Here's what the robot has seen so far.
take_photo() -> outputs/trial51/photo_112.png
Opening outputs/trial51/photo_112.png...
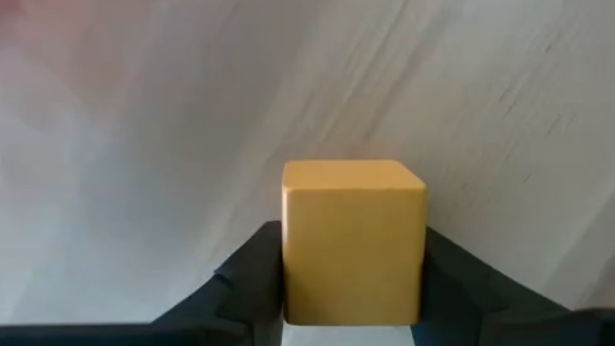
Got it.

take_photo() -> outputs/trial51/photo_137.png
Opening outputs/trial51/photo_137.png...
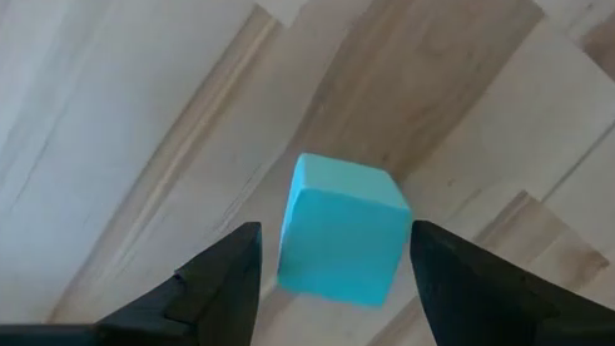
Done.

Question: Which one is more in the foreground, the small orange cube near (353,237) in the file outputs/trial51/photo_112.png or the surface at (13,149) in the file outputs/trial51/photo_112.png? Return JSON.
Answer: {"answer": "small orange cube near (353,237) in the file outputs/trial51/photo_112.png"}

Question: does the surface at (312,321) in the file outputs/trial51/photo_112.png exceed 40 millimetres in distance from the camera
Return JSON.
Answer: {"answer": true}

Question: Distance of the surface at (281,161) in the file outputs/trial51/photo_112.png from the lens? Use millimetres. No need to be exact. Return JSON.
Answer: {"answer_mm": 119}

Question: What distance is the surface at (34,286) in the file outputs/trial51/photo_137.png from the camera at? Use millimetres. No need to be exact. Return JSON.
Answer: {"answer_mm": 137}

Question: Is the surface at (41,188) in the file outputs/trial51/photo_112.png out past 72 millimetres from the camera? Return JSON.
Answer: {"answer": true}

